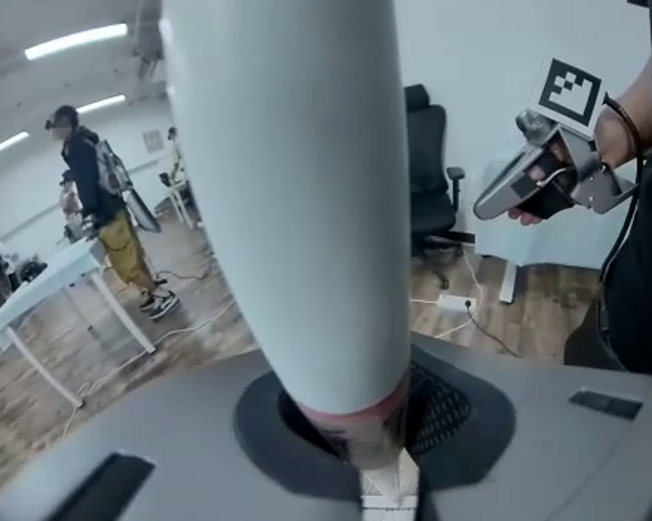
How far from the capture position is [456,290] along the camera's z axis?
114.9 centimetres

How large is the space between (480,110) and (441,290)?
109.1cm

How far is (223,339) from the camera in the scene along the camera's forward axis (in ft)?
4.453

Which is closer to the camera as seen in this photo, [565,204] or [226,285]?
[565,204]

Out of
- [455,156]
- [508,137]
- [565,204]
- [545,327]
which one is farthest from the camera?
[455,156]

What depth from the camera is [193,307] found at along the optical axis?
5.560ft

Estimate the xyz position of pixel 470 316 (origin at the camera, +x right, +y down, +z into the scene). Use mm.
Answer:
(700, 307, 979)

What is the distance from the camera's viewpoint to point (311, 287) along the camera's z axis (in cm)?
4.0

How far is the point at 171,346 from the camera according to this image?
137.8cm

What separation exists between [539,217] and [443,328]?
954mm

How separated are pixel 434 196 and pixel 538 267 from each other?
81.3cm

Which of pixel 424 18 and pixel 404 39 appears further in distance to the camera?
pixel 404 39

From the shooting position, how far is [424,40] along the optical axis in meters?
0.851

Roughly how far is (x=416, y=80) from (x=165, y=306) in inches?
99.05

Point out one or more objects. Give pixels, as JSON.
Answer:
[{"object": "handle", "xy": [288, 141]}]

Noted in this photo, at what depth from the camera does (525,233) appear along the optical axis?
2.174 ft

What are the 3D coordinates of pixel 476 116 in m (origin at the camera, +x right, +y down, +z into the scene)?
(0.857, -0.821, 0.941)

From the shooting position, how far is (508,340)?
0.807m
